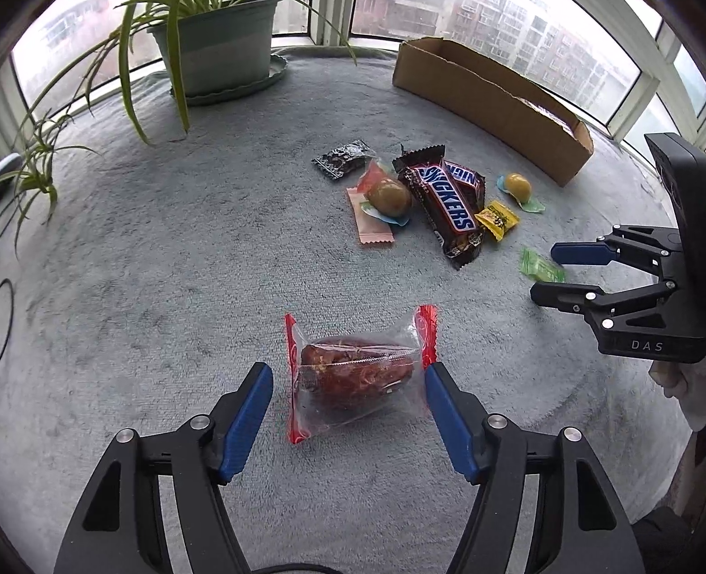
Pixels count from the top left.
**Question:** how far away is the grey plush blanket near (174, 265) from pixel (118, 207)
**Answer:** 0.096 m.

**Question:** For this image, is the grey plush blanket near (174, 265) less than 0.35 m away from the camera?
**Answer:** Yep.

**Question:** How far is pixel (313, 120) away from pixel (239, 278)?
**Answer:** 0.167 m.

